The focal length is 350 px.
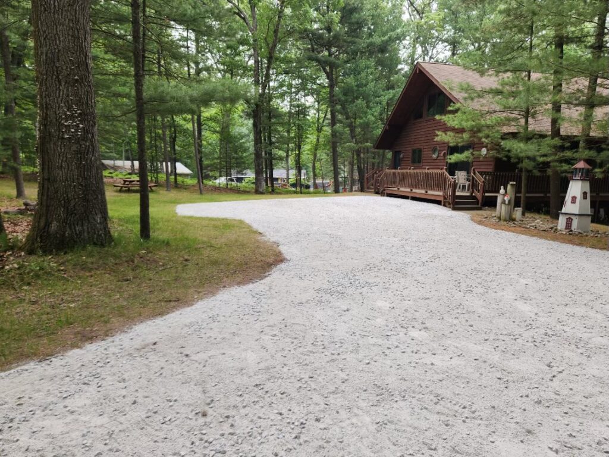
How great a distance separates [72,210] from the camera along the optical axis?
16.9 ft

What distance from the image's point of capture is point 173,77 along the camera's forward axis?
7.57 metres

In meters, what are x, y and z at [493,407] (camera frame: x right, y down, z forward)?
(1.25, 1.19, 2.33)

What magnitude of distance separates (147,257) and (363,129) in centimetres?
2477

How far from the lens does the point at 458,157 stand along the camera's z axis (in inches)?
494

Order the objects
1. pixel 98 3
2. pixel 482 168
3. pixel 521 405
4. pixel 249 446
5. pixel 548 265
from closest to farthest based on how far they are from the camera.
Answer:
pixel 249 446, pixel 521 405, pixel 548 265, pixel 98 3, pixel 482 168

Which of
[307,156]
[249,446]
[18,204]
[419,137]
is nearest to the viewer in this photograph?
[249,446]

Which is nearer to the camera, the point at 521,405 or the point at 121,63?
the point at 521,405

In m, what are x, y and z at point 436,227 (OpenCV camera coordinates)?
(3.51, -0.02, 9.34)

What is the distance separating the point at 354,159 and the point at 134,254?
32027 millimetres

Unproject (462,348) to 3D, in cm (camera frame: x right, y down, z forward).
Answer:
(140, 106, 312)

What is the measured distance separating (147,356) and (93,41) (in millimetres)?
9448

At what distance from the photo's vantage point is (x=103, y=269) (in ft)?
16.2

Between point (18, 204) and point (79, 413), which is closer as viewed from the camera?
point (79, 413)

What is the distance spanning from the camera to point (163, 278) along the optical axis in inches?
197

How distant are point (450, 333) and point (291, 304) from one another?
5.69 ft

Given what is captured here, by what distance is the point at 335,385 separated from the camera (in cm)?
254

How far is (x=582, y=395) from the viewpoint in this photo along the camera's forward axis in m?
2.47

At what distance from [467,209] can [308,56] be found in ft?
57.2

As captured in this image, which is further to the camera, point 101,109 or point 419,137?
point 419,137

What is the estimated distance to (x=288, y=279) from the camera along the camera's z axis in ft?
16.6

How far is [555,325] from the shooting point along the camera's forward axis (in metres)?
3.59

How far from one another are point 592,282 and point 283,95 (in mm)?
25985
